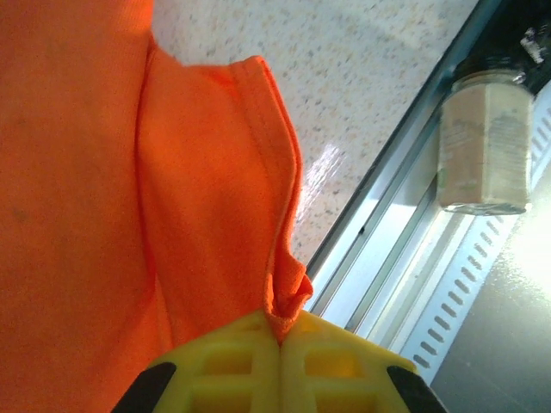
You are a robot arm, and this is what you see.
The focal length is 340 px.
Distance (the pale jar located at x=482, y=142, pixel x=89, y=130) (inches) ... 9.1
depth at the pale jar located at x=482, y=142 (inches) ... 8.5
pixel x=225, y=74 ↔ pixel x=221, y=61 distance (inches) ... 0.9
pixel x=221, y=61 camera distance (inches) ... 7.8
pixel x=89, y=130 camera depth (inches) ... 6.4
